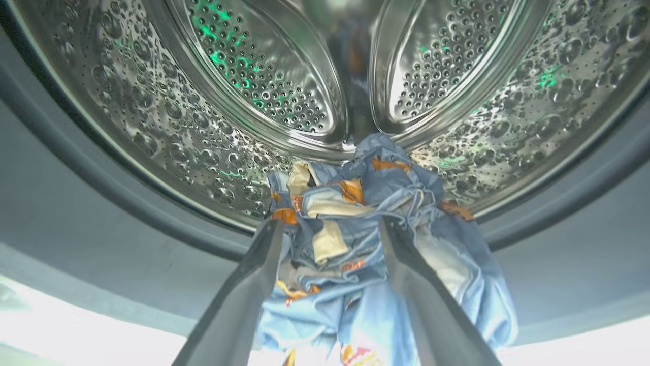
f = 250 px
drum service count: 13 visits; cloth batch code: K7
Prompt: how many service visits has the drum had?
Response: 13 visits

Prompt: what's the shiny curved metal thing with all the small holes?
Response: It's the drum of a washing machine.

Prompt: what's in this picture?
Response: A two-fingered gripper is at the opening of a metal washer drum, with a bunched-up light blue patterned cloth between its fingers.

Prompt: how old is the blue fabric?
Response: Can't tell the fabric's age from a photo.

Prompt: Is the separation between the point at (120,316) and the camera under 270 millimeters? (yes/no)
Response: yes

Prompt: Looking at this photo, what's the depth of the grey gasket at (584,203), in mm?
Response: 127 millimeters, roughly.

